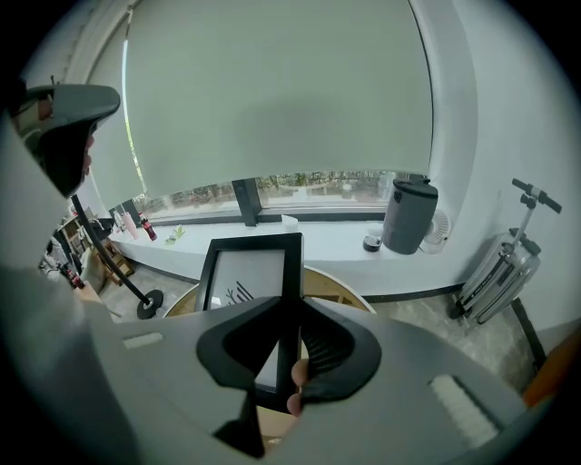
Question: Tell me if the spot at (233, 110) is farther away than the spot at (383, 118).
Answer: Yes

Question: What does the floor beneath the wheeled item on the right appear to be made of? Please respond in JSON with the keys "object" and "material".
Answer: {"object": "floor", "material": "stone or tile"}

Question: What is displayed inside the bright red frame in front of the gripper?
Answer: The frame is black, not red; it holds dark strokes on a pale background.

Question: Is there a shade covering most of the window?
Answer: Yes, a pale shade covers most of it.

